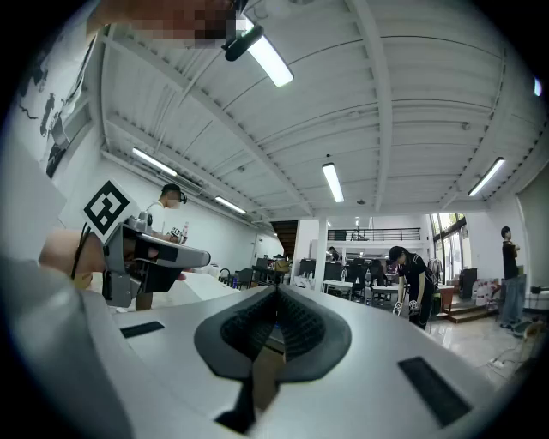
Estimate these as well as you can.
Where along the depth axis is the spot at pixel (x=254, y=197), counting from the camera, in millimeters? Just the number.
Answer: 4289
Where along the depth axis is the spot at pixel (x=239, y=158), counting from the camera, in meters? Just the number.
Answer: 2.570
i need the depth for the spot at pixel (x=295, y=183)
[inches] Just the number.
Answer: 123.6
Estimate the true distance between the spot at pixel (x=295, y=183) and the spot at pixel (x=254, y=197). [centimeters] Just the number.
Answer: 168.3
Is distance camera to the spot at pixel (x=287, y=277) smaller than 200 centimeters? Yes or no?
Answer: No
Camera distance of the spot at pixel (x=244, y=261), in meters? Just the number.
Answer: 6.179
